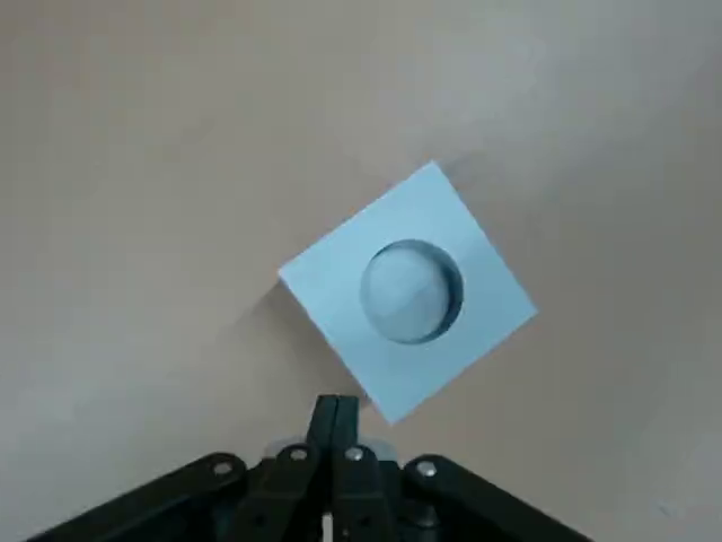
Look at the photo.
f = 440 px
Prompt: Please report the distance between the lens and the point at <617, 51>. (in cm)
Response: ~30 cm

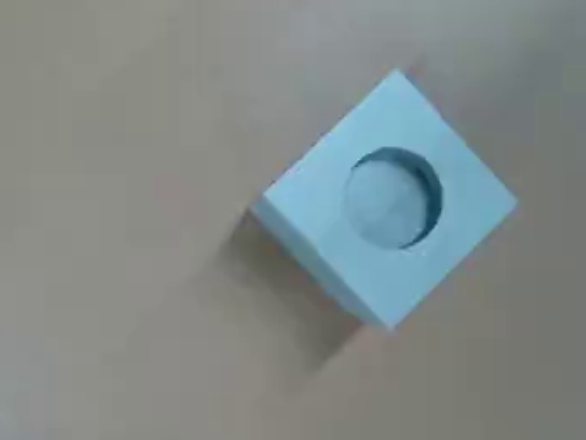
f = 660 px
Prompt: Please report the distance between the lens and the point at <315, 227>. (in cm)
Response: ~32 cm

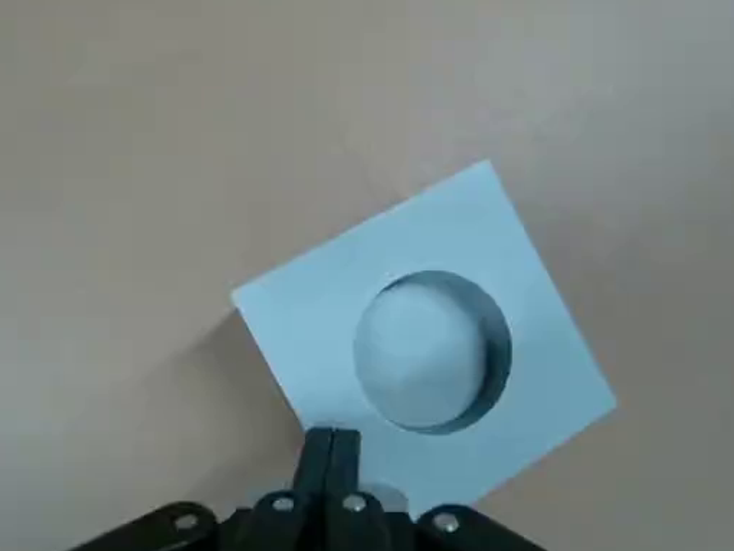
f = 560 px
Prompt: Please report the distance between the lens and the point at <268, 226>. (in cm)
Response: ~24 cm

